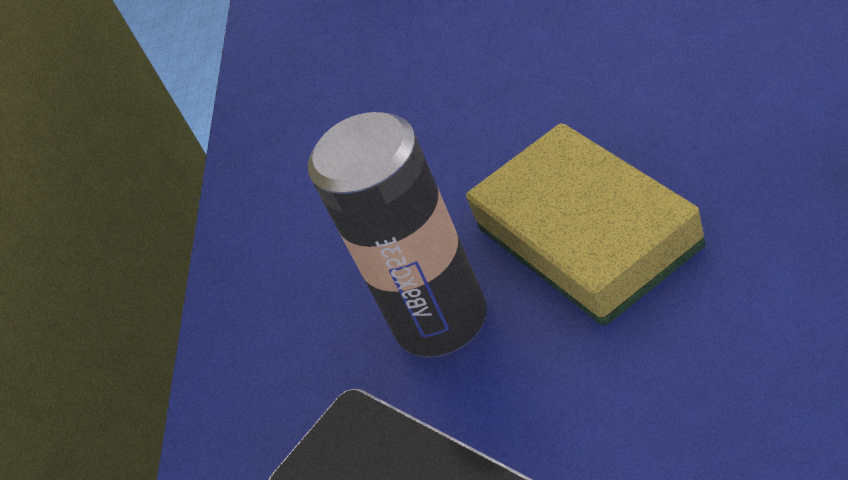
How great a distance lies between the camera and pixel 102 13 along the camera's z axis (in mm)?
1249

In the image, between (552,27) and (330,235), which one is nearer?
(330,235)

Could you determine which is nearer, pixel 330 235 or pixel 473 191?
pixel 473 191

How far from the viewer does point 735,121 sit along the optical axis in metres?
0.655

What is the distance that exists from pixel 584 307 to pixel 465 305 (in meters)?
0.062

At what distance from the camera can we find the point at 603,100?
27.69 inches

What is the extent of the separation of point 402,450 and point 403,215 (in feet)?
0.391

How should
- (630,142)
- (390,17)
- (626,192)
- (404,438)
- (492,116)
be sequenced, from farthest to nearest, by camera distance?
(390,17), (492,116), (630,142), (626,192), (404,438)

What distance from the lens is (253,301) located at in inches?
26.70

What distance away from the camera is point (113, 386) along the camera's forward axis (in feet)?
3.514

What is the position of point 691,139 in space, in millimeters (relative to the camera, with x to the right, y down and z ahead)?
(154, -58, 657)

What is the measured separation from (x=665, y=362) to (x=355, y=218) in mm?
168

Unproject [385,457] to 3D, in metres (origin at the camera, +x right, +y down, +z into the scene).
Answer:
(-0.019, 0.107, 0.561)

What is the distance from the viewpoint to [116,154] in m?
1.198

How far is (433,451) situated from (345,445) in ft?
0.158

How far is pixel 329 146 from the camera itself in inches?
21.06

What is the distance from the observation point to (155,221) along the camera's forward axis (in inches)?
49.28

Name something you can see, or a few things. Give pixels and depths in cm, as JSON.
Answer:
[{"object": "can", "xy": [399, 232], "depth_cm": 53.5}]
